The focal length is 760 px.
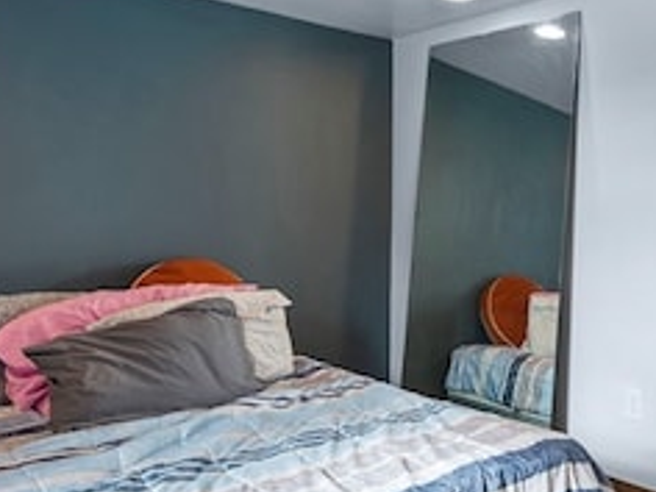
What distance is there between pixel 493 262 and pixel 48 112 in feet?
6.20

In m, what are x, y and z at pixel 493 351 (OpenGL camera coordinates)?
(0.78, -0.49, -3.46)

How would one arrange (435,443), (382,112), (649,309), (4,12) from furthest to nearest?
(382,112) > (4,12) > (649,309) > (435,443)

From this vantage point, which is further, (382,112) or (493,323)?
(382,112)

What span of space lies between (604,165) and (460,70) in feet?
3.51

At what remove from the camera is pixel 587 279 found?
3042 mm

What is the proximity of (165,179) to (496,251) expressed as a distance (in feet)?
4.83

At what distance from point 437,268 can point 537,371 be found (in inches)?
32.7

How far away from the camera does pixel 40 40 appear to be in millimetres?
3373

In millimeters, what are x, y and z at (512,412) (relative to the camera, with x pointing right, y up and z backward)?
(839, -752, -3335)

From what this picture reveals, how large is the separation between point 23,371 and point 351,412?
1.07 metres

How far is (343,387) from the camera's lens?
2.77 metres

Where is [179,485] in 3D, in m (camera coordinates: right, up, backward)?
(-0.31, -0.54, -1.90)

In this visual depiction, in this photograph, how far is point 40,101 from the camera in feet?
11.1

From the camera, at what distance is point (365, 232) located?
416 centimetres

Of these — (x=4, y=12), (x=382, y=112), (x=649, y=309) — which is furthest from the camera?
(x=382, y=112)

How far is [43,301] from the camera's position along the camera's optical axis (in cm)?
310

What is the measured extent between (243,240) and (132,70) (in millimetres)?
863

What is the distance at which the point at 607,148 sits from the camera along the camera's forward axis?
2941 millimetres

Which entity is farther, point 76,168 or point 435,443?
point 76,168

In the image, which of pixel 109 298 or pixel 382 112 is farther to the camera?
pixel 382 112

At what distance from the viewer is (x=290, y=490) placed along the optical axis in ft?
5.91

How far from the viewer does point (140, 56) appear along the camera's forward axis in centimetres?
356
